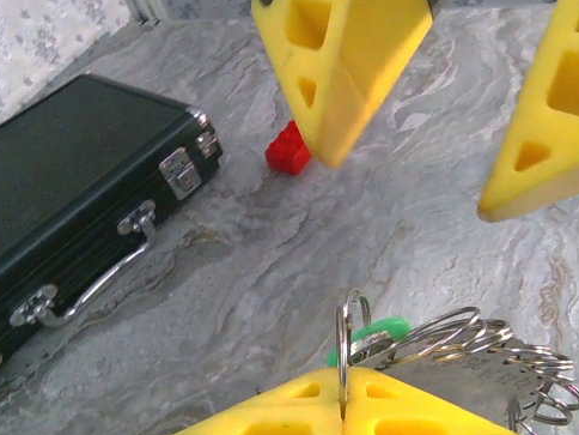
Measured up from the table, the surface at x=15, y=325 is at 3 centimeters.
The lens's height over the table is 28 centimeters.
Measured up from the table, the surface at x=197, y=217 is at 0 centimeters.
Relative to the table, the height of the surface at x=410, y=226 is 0 centimeters.
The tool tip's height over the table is 19 centimeters.
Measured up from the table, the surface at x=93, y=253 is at 3 centimeters.
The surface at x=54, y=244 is 6 centimeters above the table.
